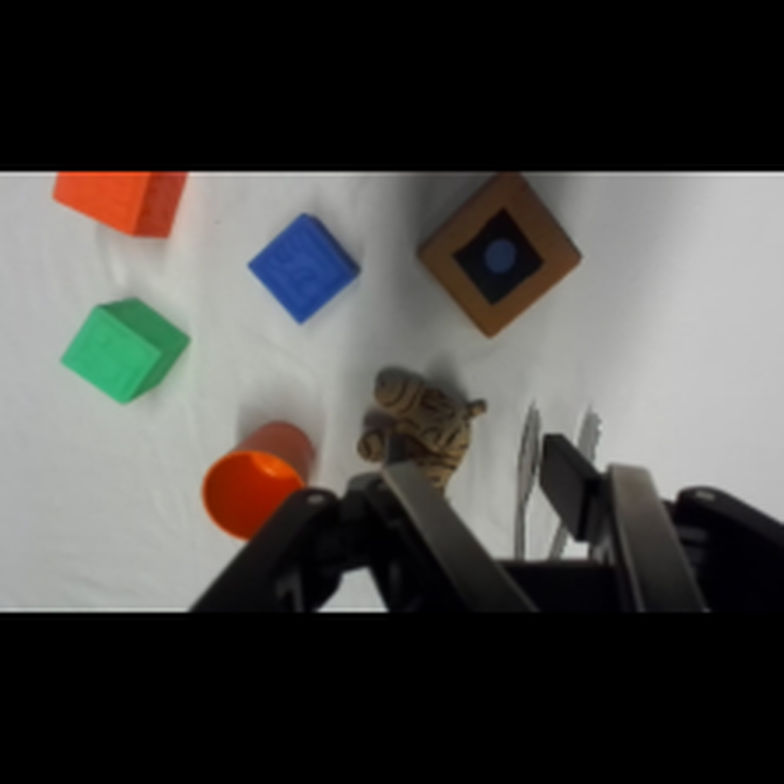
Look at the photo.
Which way does the orange cup slide in the picture if it's pulled toward the green cube at pixel (127, 348), left or right?
(A) left
(B) right
=> (A) left
If this photo were printed on thin paper and held up to a light, would the green cube at pixel (127, 348) look to the left or right of the block at pixel (498, 253) when seen from the front?
(A) right
(B) left
=> (B) left
If things can only be pushed leftward in the camera's view, which of the orange cup or the block at pixel (498, 253) should be pushed to widen the gap between them?
(A) the orange cup
(B) the block
=> (A) the orange cup
If the photo is revealed on screen with a downward wipe, which of the orange cup or the block at pixel (498, 253) shows up first?
(A) the block
(B) the orange cup
=> (A) the block
